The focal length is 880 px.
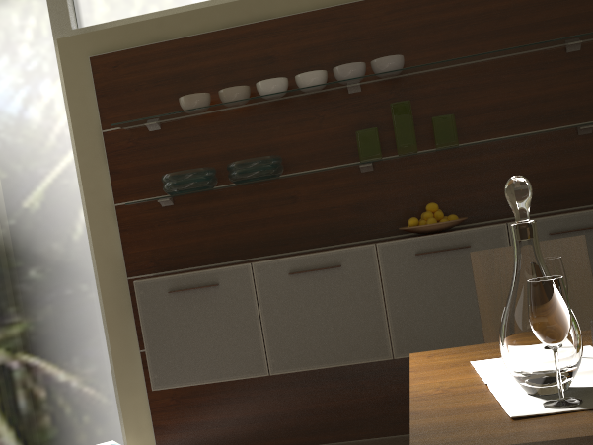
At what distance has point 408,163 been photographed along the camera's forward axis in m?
4.54

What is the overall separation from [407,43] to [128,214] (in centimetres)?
171

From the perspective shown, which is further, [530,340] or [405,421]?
[405,421]

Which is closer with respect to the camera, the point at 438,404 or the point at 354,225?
the point at 438,404

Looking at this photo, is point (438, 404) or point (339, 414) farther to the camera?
point (339, 414)

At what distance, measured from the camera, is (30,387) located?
5.00 metres

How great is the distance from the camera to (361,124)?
456 cm

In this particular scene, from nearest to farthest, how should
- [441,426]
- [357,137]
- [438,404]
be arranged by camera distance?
[441,426]
[438,404]
[357,137]

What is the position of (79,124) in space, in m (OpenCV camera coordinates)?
(-1.19, -0.54, 4.80)

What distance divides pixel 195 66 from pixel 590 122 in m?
1.99

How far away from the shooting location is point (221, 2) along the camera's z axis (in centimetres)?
478

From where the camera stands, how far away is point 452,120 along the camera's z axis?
431cm

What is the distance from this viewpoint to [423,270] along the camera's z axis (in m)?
4.20

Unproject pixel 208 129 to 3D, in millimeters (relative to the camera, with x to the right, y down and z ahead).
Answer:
(-467, -490, 4666)

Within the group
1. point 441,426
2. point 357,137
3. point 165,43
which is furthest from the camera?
point 165,43

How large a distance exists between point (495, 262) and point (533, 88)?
1909 mm

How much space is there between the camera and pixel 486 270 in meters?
2.80

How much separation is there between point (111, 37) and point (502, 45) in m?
2.05

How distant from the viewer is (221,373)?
4.33 m

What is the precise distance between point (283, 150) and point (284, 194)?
0.76 ft

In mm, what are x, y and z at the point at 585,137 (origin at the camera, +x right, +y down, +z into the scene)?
(1425, -415, 4426)

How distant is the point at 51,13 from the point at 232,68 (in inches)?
44.1

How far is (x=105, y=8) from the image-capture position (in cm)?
489
